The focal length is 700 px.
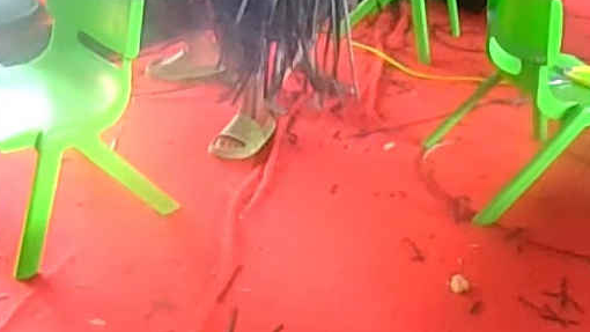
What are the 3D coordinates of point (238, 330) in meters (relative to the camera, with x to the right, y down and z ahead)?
(-0.098, 0.291, 1.274)

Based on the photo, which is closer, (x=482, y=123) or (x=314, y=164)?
(x=314, y=164)

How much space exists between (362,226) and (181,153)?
53.2 cm

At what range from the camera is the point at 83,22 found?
1472mm

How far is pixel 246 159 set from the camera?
175.3 cm

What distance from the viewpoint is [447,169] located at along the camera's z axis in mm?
1796

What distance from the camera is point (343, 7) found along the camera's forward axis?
144.8 cm

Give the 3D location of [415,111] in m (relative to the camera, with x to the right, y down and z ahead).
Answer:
(0.364, -0.163, 2.094)

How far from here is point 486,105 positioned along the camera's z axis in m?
2.074

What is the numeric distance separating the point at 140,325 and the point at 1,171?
1.850ft

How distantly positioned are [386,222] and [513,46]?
18.95 inches

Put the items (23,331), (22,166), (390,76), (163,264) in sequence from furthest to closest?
(390,76), (22,166), (163,264), (23,331)

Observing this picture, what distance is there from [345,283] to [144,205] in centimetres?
48.5

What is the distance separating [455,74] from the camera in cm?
228.7

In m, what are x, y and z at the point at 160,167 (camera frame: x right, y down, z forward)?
(-0.329, 0.002, 1.754)

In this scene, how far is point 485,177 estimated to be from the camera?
5.892ft

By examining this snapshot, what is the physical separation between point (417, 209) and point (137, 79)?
0.977 m

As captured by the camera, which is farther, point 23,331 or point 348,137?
point 348,137

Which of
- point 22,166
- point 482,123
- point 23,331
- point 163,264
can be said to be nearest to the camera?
point 23,331

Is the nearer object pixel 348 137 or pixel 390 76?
pixel 348 137

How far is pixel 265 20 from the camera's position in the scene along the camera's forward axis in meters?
1.326

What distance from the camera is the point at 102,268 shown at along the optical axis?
4.577 feet

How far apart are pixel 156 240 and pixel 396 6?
1621mm
